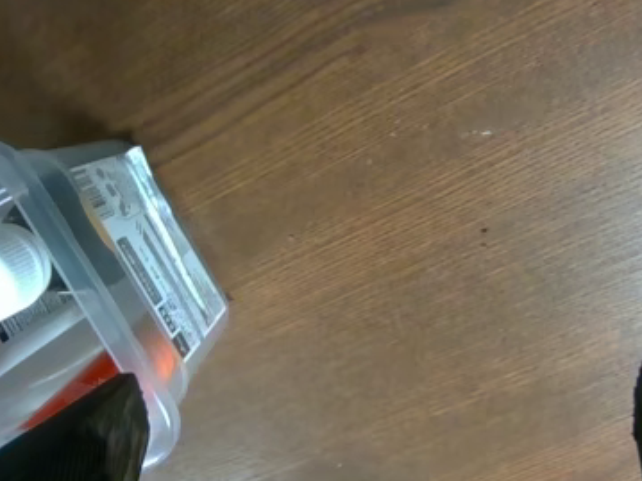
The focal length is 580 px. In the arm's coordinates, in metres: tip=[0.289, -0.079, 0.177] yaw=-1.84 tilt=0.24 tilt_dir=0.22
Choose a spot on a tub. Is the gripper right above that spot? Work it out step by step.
Tub: at (68, 231)
Spot straight below the gripper: (413, 182)
Gap right in the image ~ -0.118 m
Gap up in the image ~ -0.004 m
Image right, in the arm's axes = (cos(yaw), sin(yaw)) = (cos(-1.84), sin(-1.84)) = (-0.266, -0.964)
Image up, in the arm's axes = (-sin(yaw), cos(yaw)) = (0.964, -0.266)
Move = gap right * image right + gap up * image up = -0.118 * (-0.266, -0.964) + (-0.004) * (0.964, -0.266) = (0.028, 0.115) m
Target = tip + move = (0.289, -0.079) + (0.028, 0.115) = (0.317, 0.036) m
Length of the move = sqrt(0.028**2 + 0.115**2) = 0.118 m
Lined up (within 0.02 m)? 0.118 >= 0.02, so no
